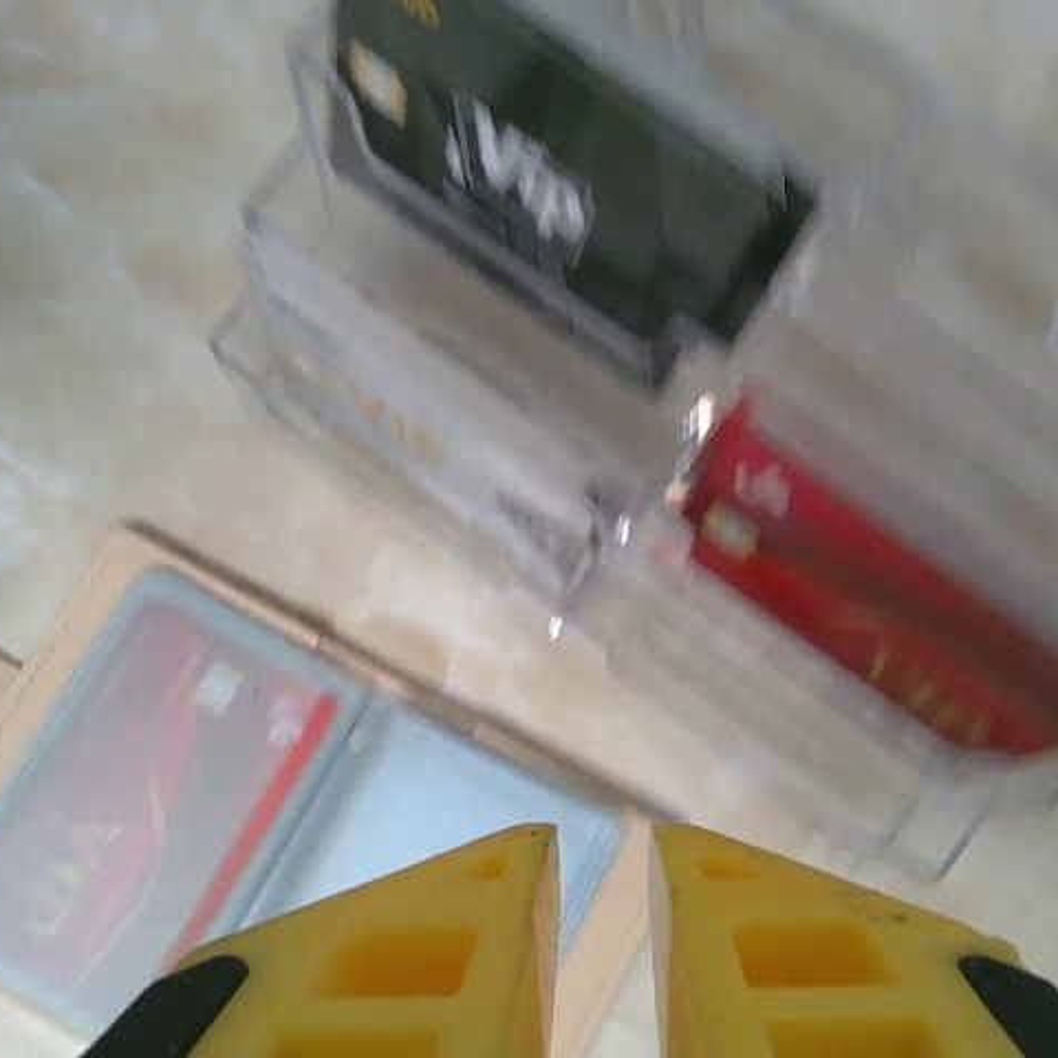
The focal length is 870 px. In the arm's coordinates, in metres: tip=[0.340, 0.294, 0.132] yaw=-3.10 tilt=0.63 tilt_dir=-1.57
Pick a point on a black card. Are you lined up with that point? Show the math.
Black card: at (558, 177)
Spot straight below the gripper: (588, 771)
Error right in the image ≈ -0.007 m
Error up in the image ≈ 0.106 m
Image right, in the arm's axes = (cos(yaw), sin(yaw)) = (cos(-3.10), sin(-3.10)) = (-0.999, -0.042)
Image up, in the arm's axes = (-sin(yaw), cos(yaw)) = (0.042, -0.999)
Move = error right × image right + error up × image up = -0.007 × (-0.999, -0.042) + 0.106 × (0.042, -0.999) = (0.011, -0.106) m
Target = tip + move = (0.340, 0.294) + (0.011, -0.106) = (0.351, 0.188) m
Length of the move = √(0.011² + (-0.106)²) = 0.107 m
Lined up (within 0.02 m)? 0.107 ≥ 0.02, so no
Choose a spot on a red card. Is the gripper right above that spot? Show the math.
Red card: at (867, 594)
Spot straight below the gripper: (588, 771)
Error right in the image ≈ 0.050 m
Error up in the image ≈ 0.036 m
Image right, in the arm's axes = (cos(yaw), sin(yaw)) = (cos(-3.10), sin(-3.10)) = (-0.999, -0.042)
Image up, in the arm's axes = (-sin(yaw), cos(yaw)) = (0.042, -0.999)
Move = error right × image right + error up × image up = 0.050 × (-0.999, -0.042) + 0.036 × (0.042, -0.999) = (-0.048, -0.038) m
Target = tip + move = (0.340, 0.294) + (-0.048, -0.038) = (0.292, 0.256) m
Length of the move = √((-0.048)² + (-0.038)²) = 0.061 m
Lined up (within 0.02 m)? 0.061 ≥ 0.02, so no
